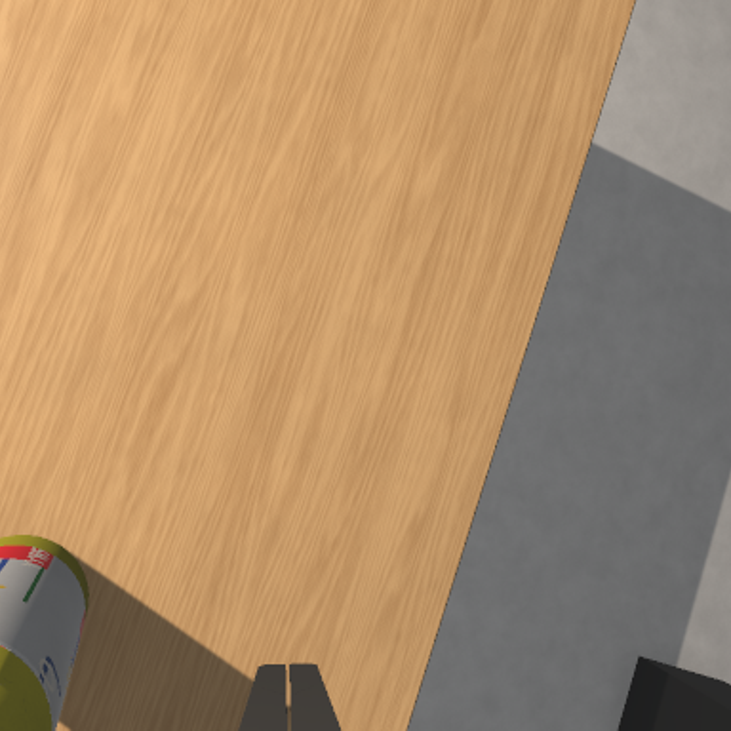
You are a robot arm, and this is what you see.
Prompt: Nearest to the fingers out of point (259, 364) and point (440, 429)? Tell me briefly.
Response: I'd say point (259, 364).

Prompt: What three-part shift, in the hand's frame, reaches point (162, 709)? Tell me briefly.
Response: You'd move 52 millimetres to the left, 96 millimetres down and 137 millimetres forward.

